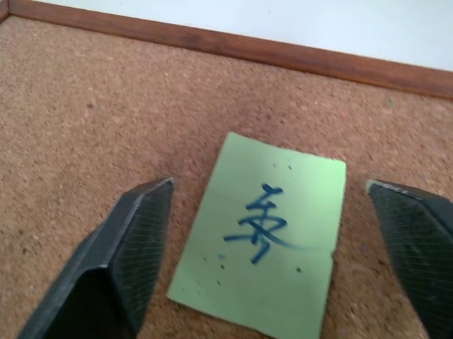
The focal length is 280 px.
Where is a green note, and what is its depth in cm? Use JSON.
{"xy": [253, 270], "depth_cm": 9.7}
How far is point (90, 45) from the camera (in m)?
0.169
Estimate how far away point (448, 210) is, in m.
0.069
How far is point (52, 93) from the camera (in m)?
0.151
